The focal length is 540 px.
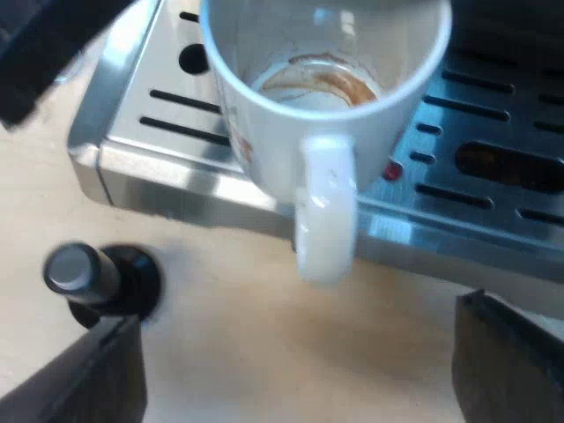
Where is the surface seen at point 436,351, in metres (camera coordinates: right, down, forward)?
(0.080, 0.071, 0.294)

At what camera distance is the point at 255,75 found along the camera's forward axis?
0.724 feet

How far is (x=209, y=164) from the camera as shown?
267 millimetres

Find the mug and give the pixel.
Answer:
(326, 79)

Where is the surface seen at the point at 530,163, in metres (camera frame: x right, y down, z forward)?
(0.118, -0.028, 0.266)

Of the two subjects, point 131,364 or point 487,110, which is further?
point 487,110

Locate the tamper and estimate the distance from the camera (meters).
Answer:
(97, 282), 0.239 meters

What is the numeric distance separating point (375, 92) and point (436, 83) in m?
0.070

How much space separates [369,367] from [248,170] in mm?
130

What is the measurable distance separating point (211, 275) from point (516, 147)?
0.175 metres

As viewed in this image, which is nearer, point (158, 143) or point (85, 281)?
point (85, 281)

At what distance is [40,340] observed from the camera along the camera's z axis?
0.298 metres

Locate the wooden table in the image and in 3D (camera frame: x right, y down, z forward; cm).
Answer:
[264,352], at (-1.4, 7.2, 29.5)

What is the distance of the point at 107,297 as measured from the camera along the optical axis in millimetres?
262

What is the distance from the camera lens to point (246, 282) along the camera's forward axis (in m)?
0.306

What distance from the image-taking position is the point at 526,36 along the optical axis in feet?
0.914

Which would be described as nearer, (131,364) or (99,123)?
(131,364)

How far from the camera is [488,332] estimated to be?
0.094 meters

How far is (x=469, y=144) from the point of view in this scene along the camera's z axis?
10.55 inches

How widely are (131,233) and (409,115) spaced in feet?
0.617
